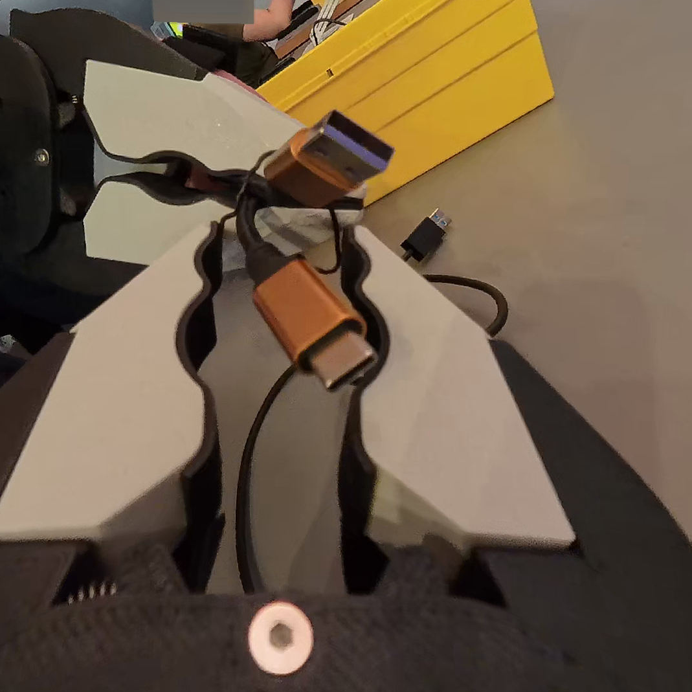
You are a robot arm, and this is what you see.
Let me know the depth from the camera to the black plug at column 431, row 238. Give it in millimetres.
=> Approx. 313 millimetres
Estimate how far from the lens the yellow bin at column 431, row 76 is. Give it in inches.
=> Approx. 13.7 inches
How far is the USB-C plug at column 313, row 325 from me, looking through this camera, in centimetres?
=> Approx. 7.9 centimetres
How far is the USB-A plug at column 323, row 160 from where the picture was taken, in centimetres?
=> Approx. 8.3 centimetres
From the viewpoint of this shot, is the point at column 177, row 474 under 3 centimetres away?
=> No
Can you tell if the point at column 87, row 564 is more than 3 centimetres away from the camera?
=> Yes
